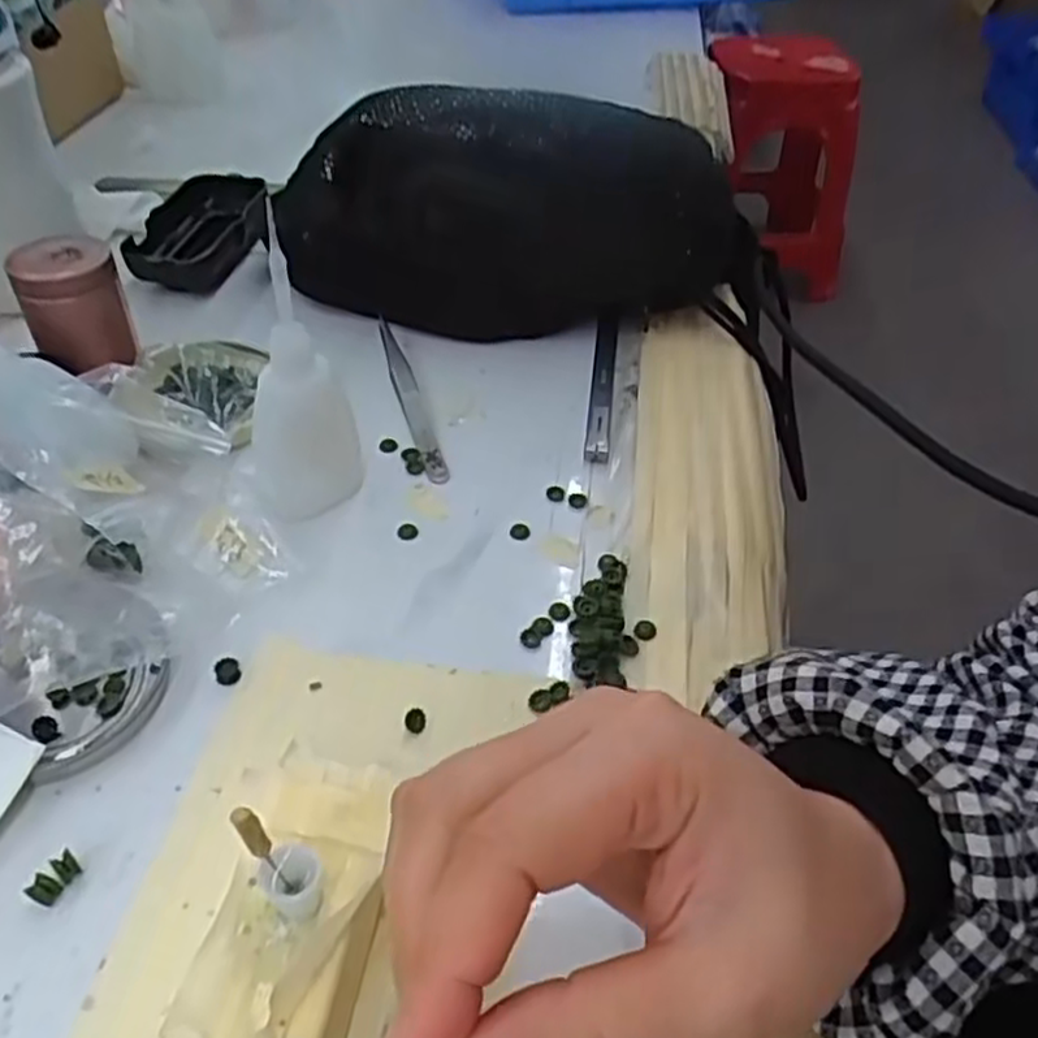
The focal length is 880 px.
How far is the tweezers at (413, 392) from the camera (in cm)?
43.2
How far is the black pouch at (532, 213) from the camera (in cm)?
46.2
